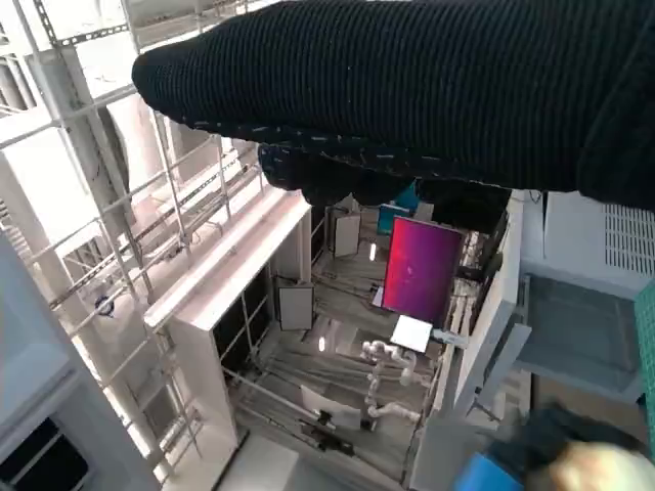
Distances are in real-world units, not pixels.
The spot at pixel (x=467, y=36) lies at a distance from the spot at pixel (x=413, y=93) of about 0.01 metres.
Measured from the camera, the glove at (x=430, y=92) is 0.06 metres away.
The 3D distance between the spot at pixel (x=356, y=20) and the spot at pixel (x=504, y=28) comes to 0.02 metres.
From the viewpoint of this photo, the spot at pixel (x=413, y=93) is 0.06 metres away.
